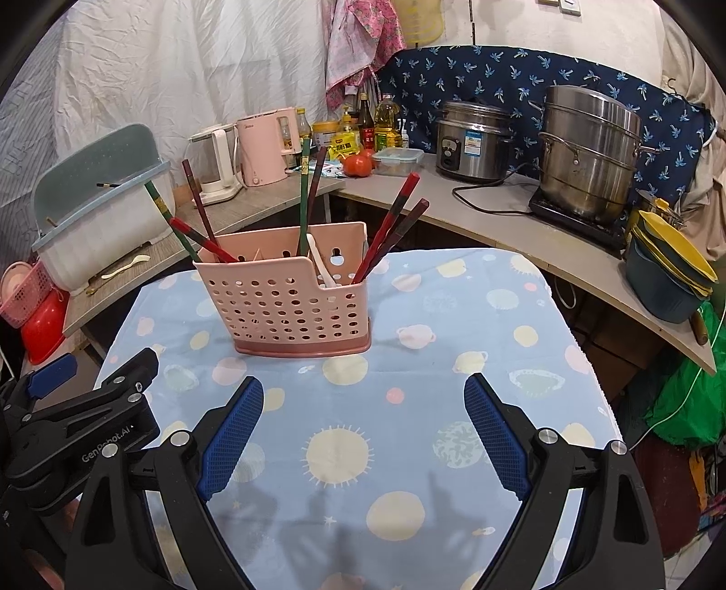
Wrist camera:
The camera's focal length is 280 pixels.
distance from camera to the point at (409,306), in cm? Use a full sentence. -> The camera sees the point at (409,306) at a depth of 39.5 centimeters.
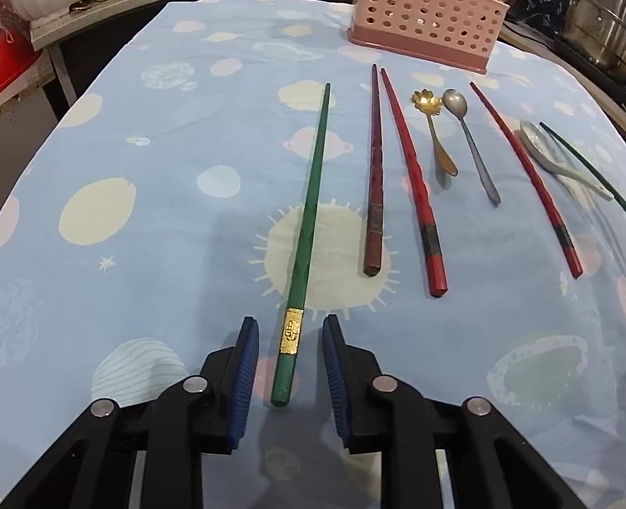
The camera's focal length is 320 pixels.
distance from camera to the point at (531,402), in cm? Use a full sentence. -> The camera sees the point at (531,402) at a depth of 11.3 centimeters.
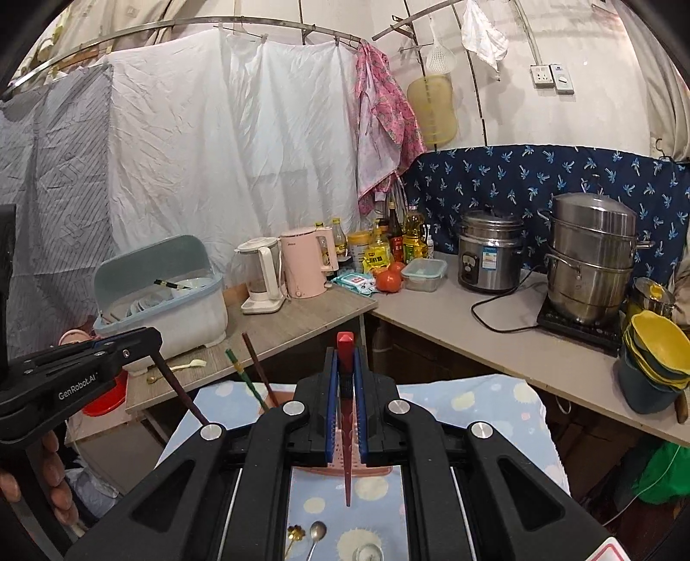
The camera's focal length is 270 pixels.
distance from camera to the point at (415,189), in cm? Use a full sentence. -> The camera sees the point at (415,189) at a depth of 129.4 centimeters.
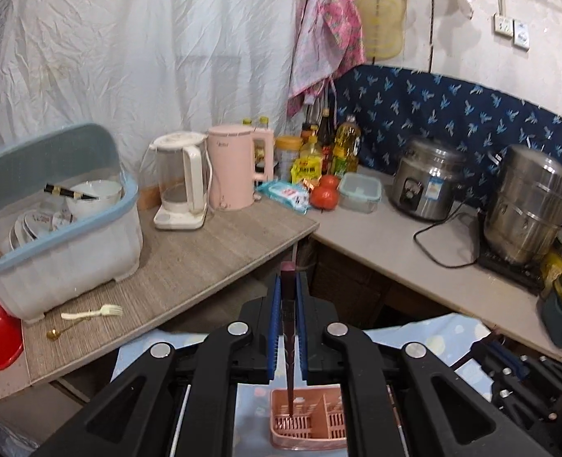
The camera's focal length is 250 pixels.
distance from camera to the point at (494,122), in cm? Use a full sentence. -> The camera sees the point at (494,122) at a depth of 65.3 centimeters.
